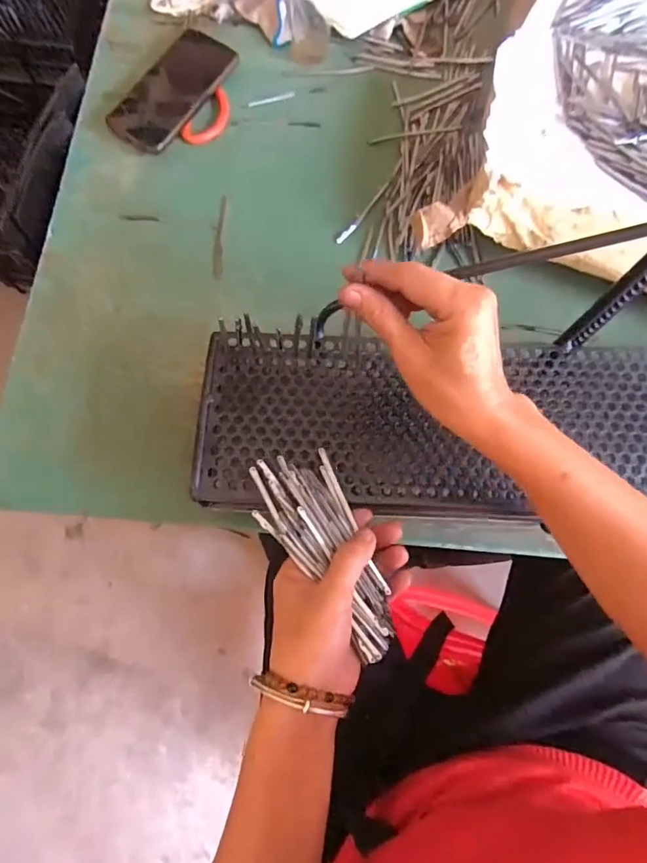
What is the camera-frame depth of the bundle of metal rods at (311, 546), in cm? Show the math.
Edge pixels: (276, 456), (373, 663)
Physical span across the line of sight ≈ 16.2 cm
Span in pixels = sqrt((373 - 276)^2 + (663 - 456)^2) = 229 px
Focal length ≈ 500 px
Distance = focal length * physical span / span in pixels = 500 * 16.2 / 229 = 35.4 cm
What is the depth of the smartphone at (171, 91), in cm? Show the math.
Edge pixels: (216, 41), (125, 143)
Physical span across the line of sight ≈ 15.7 cm
Span in pixels = sqrt((216 - 125)^2 + (143 - 41)^2) = 137 px
Distance = focal length * physical span / span in pixels = 500 * 15.7 / 137 = 57.3 cm
